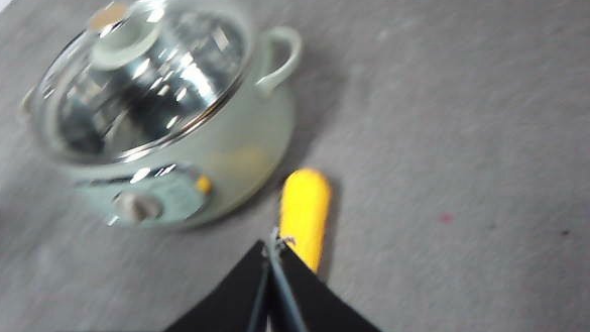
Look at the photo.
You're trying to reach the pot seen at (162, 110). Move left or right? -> left
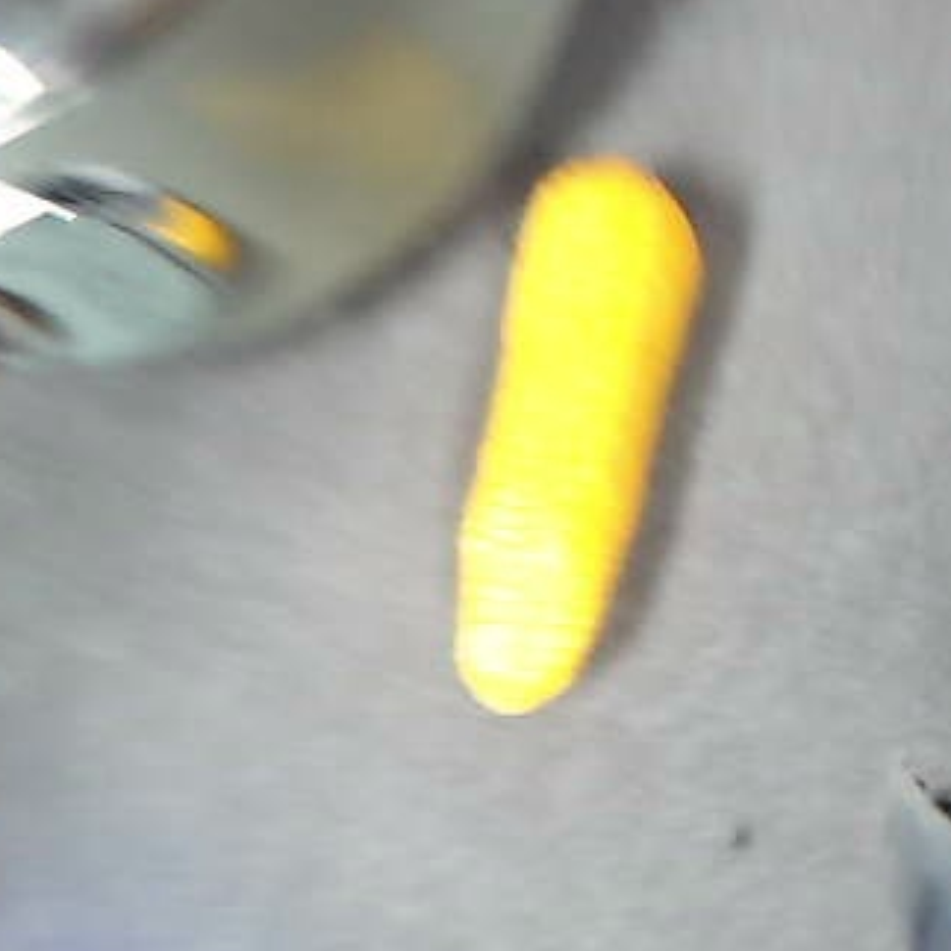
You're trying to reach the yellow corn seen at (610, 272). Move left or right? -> right
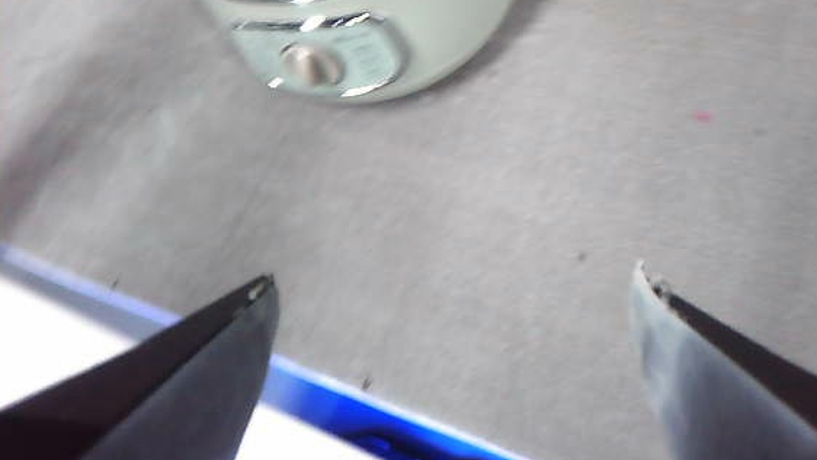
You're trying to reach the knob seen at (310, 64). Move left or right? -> left
